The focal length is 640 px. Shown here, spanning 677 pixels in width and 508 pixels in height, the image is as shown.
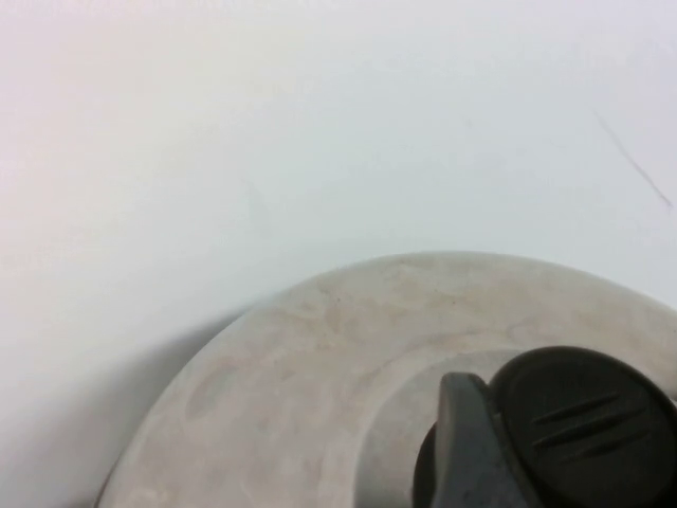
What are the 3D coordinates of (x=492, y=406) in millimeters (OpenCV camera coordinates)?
(24, 22, 97)

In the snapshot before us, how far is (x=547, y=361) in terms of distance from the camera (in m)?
0.110

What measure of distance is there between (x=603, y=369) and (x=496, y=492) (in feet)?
0.144

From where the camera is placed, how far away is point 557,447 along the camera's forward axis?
0.100 m

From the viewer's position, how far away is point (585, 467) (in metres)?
0.098

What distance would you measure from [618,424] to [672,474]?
0.010 metres

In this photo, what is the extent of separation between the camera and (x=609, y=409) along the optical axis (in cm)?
10.4

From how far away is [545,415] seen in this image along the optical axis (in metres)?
0.104

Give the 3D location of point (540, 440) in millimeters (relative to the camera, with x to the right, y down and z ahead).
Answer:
(32, 28, 101)

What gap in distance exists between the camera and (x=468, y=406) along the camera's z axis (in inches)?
3.81

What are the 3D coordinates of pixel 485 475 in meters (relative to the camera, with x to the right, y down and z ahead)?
(0.018, 0.026, 0.079)

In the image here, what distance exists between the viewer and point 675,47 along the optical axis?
0.315m

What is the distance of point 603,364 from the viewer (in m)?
0.110

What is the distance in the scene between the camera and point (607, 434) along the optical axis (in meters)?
0.102
